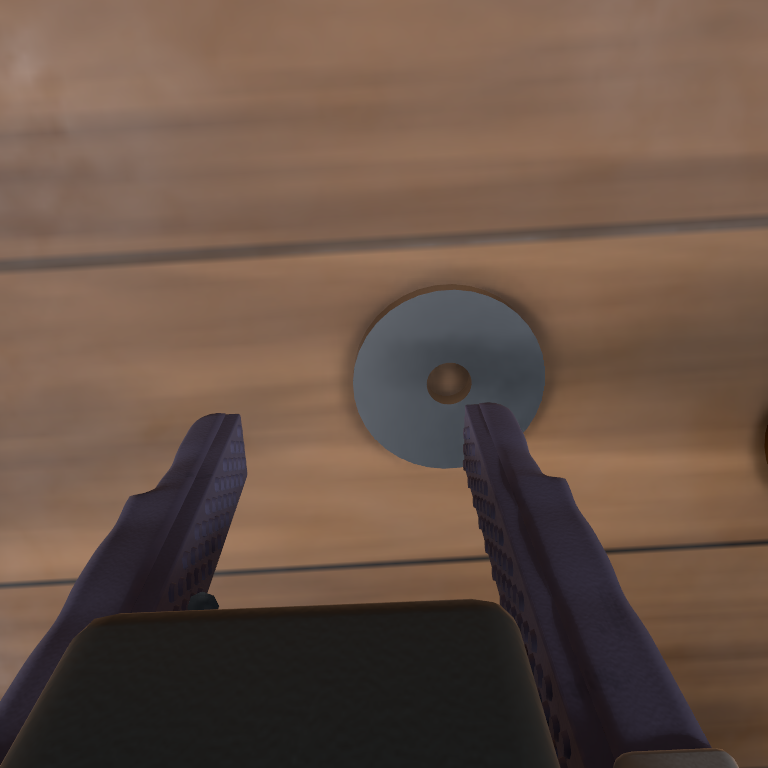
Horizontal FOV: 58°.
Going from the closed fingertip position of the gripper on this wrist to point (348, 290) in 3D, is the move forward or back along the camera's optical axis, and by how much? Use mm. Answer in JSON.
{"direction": "forward", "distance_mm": 72}

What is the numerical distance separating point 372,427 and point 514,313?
65 mm

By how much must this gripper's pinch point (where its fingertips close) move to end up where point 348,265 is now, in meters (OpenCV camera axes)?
(-0.005, -0.054, 0.069)

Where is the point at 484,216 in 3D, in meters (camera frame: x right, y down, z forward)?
(0.034, -0.056, 0.232)

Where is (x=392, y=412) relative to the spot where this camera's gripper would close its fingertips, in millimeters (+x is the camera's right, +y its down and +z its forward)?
(10, -3, 81)

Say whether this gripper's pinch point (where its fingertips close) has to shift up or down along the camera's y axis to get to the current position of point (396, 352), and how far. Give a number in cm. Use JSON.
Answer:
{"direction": "up", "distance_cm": 2.4}

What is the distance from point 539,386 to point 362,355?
0.064 m

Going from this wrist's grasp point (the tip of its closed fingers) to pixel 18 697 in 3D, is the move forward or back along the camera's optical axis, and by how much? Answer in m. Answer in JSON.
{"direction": "back", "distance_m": 0.085}

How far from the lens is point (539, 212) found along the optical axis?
0.760ft

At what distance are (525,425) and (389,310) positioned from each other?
0.066 metres

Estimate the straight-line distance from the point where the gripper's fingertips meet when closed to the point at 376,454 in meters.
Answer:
0.097

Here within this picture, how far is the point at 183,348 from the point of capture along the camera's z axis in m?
0.247

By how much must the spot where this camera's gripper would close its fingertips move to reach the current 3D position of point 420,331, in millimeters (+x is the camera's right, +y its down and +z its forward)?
(20, -32, 70)

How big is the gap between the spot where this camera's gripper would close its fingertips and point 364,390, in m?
0.079

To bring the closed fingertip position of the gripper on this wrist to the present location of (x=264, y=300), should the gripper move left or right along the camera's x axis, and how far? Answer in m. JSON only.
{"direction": "left", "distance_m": 0.034}

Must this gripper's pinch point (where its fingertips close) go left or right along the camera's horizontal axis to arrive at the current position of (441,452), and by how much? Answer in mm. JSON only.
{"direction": "right", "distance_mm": 28}

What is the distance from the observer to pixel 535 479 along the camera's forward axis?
12.8 centimetres

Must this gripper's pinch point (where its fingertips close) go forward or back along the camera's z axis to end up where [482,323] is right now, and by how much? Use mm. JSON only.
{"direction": "forward", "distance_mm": 69}

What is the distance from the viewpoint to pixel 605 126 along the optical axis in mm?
222

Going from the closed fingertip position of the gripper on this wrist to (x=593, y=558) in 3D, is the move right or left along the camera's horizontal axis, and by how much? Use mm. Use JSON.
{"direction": "right", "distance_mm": 39}
